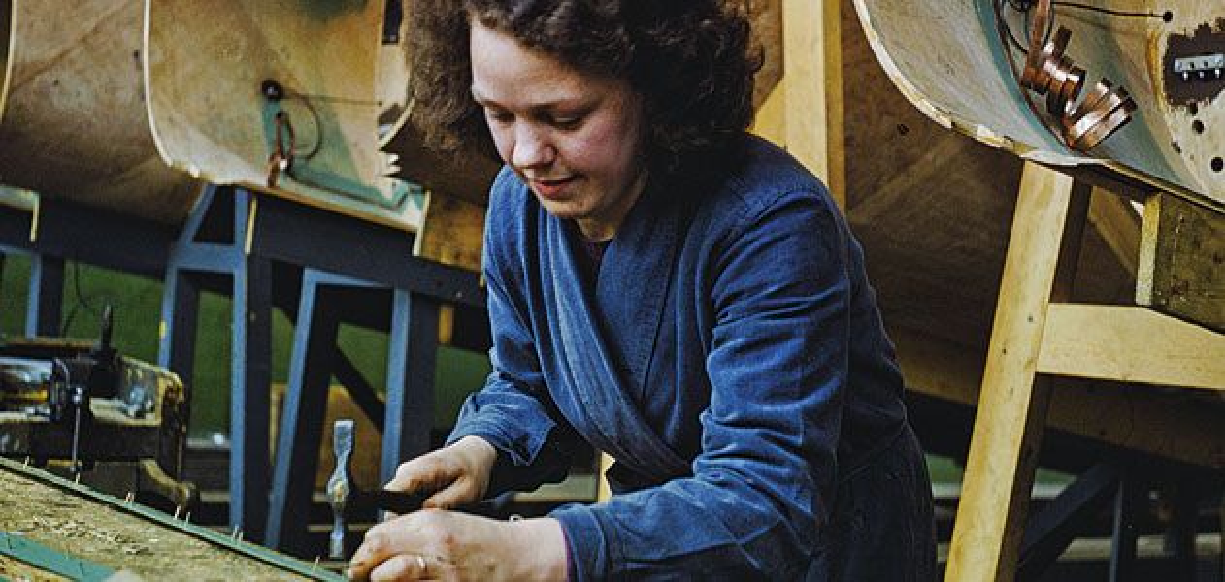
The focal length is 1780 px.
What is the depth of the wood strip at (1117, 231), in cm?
322.7
